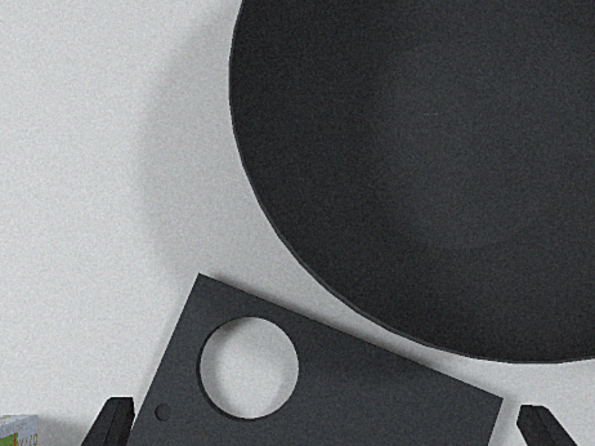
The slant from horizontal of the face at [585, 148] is 34°.
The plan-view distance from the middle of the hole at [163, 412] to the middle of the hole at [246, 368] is 5 centimetres.
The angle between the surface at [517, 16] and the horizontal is 36°.
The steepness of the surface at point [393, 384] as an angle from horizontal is 0°.
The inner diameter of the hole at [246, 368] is 5 centimetres.
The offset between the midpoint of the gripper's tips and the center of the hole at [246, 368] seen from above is 3 centimetres.
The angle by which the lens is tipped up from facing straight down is 11°.
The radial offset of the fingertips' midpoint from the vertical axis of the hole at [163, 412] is 8 centimetres.
